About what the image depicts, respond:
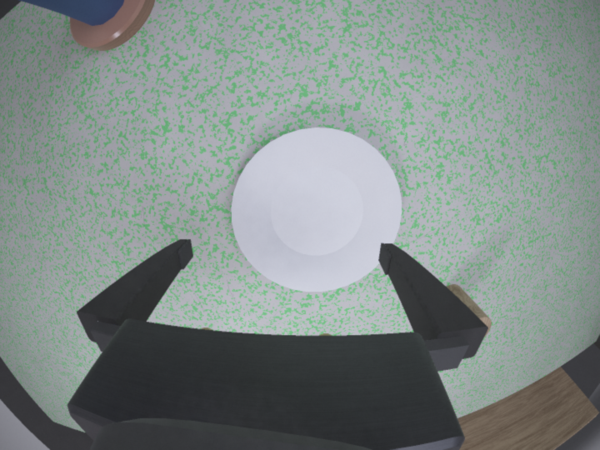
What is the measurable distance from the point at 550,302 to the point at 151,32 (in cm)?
61.8

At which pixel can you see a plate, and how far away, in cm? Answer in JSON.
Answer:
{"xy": [316, 209], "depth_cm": 23.8}

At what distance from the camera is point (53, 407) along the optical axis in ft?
1.203

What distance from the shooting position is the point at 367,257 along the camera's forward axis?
24.5 cm

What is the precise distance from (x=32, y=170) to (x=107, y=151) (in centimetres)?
12.2

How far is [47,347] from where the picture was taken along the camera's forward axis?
11.68 inches

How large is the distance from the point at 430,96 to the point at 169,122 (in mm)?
227

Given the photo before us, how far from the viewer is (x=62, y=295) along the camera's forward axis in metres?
0.263

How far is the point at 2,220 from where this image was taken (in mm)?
224

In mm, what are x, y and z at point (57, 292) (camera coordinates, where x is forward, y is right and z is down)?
(261, -314, 87)

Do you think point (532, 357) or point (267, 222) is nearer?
point (267, 222)

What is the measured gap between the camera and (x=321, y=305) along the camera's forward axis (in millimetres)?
276

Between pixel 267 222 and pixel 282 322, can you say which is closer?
pixel 267 222

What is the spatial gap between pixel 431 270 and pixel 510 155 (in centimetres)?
15.2

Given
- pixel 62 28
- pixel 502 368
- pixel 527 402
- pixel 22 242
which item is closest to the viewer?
pixel 62 28

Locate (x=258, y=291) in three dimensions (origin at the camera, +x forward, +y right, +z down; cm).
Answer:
(26.7, -4.0, 6.5)

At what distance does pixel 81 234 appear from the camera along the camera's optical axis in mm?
238

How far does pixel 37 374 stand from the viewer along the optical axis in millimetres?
326
